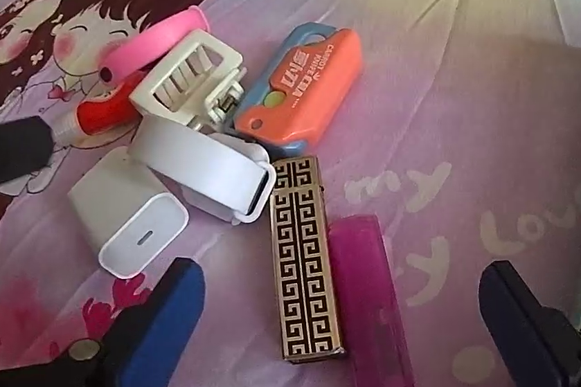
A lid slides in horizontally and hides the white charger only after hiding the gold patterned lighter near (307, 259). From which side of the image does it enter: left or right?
Right.

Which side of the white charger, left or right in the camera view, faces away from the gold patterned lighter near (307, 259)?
Left.

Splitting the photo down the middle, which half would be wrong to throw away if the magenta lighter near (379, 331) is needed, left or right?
Right.

